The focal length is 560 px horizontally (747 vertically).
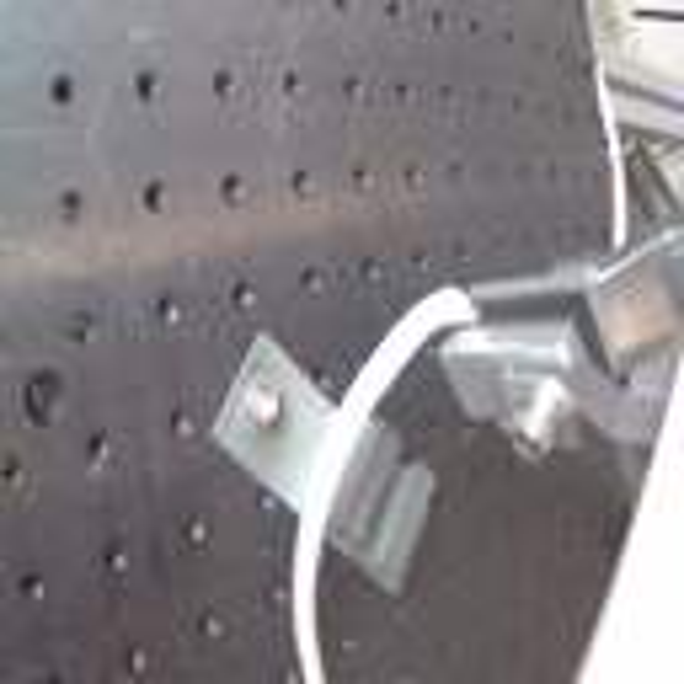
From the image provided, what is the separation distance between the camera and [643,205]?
0.53 meters

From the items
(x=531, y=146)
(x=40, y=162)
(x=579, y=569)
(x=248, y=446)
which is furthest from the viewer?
(x=579, y=569)

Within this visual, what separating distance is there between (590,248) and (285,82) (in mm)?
187

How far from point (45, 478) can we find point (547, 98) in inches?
9.90

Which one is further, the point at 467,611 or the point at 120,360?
the point at 467,611

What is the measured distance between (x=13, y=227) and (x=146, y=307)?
41 millimetres

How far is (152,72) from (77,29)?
2.4 cm

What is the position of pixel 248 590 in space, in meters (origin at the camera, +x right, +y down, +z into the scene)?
(-0.031, 0.058, 0.169)

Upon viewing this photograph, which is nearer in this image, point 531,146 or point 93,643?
point 93,643

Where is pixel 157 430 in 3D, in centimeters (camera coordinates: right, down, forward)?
(-5.3, 1.8, 15.1)

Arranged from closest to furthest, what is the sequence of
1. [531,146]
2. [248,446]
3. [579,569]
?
[248,446]
[531,146]
[579,569]

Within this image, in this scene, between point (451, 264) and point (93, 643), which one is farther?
point (451, 264)

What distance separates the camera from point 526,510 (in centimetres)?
25.2

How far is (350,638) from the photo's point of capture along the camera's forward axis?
0.19 metres

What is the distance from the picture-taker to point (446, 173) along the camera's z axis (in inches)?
8.53

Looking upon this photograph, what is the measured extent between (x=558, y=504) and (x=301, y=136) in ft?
0.62

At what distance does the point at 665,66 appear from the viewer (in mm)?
765

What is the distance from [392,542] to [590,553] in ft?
0.59

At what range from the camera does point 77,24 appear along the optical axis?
13.4 centimetres

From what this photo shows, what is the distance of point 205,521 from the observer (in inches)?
6.30

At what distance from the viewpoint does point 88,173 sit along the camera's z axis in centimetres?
13.8

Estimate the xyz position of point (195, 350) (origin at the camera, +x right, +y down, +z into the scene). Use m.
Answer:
(-0.044, 0.001, 0.158)

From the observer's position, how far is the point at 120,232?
0.473 feet
